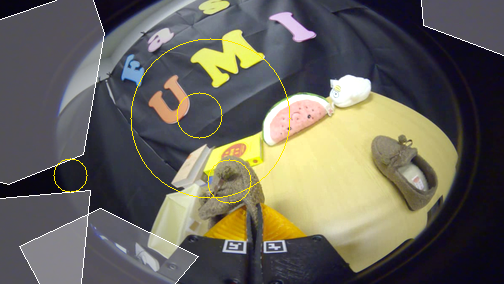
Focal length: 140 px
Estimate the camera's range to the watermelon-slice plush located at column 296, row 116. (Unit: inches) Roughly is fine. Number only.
19
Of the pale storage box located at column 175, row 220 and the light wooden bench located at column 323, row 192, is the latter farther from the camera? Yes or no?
no
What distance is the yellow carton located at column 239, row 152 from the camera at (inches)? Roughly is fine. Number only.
23
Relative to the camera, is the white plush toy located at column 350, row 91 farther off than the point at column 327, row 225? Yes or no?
yes
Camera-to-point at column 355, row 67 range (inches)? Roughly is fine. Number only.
22
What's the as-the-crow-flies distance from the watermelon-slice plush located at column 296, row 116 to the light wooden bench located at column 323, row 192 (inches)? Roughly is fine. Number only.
13
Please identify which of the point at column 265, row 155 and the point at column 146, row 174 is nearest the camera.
point at column 265, row 155
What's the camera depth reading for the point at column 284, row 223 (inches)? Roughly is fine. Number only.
4
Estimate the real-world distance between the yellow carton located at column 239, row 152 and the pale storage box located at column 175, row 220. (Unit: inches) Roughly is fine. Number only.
16
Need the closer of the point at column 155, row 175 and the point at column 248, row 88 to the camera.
point at column 248, row 88
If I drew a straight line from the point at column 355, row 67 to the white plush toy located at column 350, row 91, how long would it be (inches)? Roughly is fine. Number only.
19
